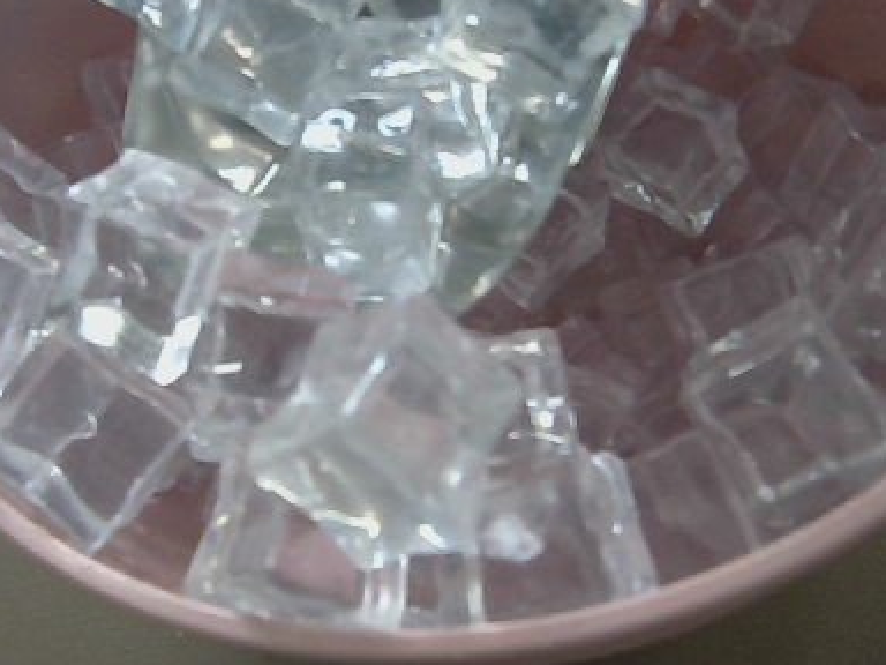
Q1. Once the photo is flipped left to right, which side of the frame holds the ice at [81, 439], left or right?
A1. Right.

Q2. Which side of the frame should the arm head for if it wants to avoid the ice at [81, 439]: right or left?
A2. Right.

